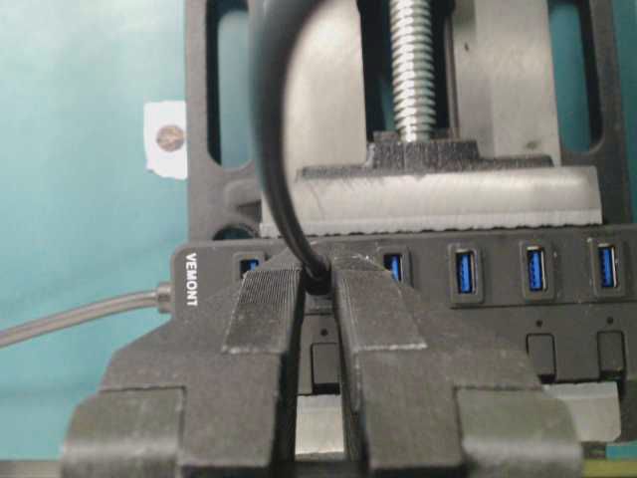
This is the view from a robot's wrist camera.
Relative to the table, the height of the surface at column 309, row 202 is 6 cm.
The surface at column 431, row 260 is 6 cm above the table.
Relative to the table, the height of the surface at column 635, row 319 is 6 cm.
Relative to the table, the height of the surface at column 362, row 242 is 6 cm.
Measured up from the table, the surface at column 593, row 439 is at 6 cm.
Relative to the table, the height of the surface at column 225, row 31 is 0 cm.
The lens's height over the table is 25 cm.
